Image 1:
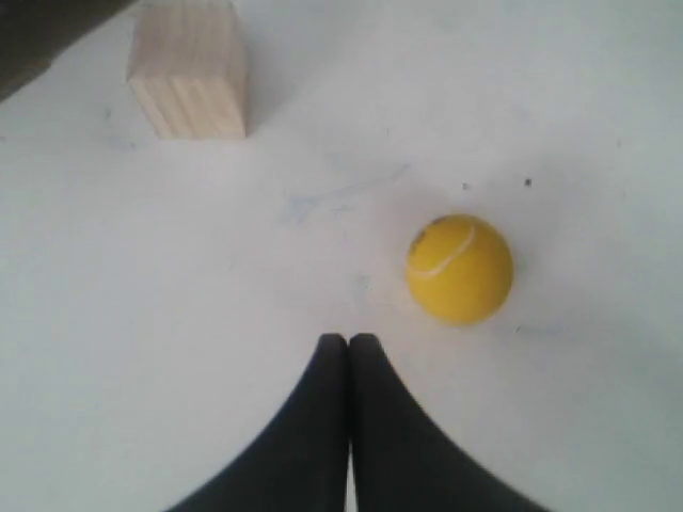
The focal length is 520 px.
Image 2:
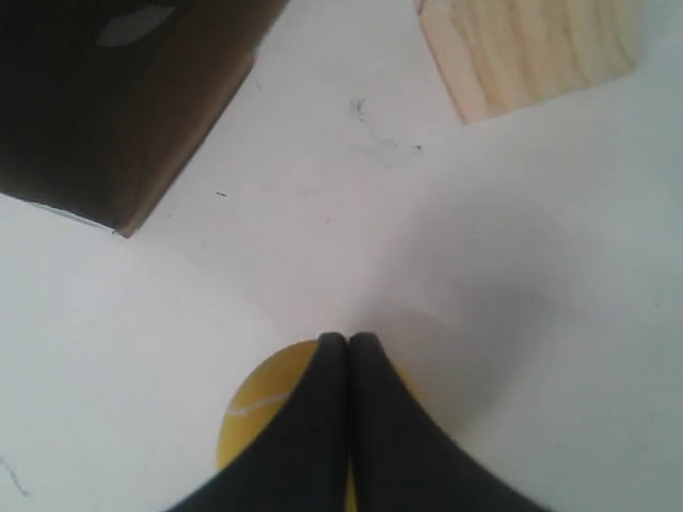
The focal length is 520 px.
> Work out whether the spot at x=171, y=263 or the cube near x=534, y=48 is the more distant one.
spot at x=171, y=263
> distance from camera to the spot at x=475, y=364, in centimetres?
16.8
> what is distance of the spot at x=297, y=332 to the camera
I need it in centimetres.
19.5
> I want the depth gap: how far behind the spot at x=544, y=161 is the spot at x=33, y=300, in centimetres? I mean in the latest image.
7.0
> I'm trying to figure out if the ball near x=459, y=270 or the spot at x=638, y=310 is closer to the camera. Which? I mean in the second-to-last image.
ball near x=459, y=270
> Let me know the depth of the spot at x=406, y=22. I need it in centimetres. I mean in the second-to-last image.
42.5
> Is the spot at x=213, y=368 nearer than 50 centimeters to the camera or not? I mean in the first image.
Yes
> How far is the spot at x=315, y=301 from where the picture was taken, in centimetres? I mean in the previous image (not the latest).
32.2
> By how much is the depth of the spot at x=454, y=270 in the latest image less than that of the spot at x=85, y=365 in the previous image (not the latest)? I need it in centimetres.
12.3
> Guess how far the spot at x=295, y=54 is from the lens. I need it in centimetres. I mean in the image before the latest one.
41.0
